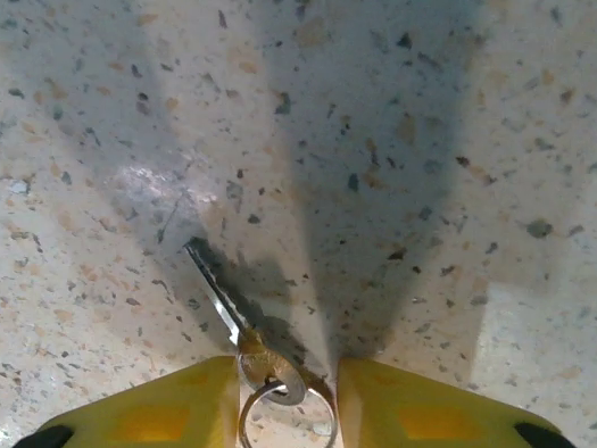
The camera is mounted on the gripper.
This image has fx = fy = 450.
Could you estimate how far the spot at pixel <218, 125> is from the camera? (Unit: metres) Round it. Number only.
0.07
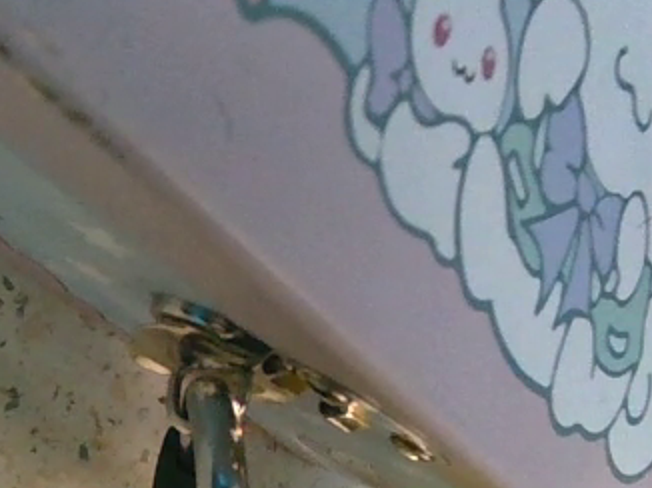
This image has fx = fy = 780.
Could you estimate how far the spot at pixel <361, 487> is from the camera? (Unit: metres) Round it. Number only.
0.18
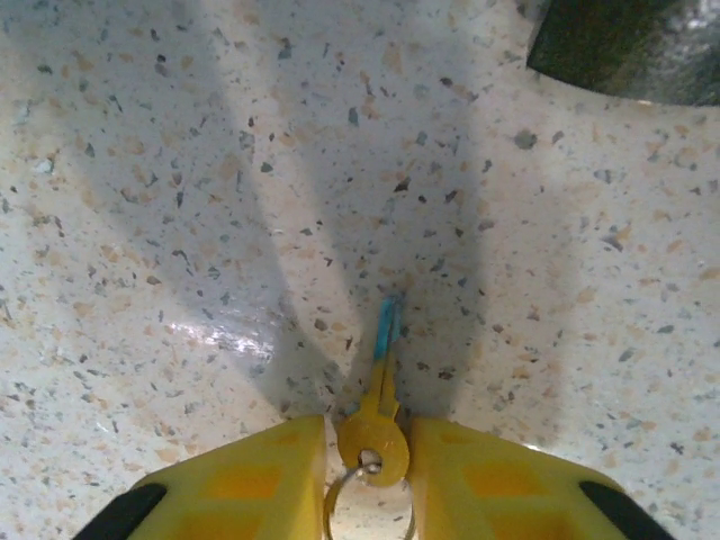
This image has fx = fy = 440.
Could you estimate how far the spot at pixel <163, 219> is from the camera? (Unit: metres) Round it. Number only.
0.09
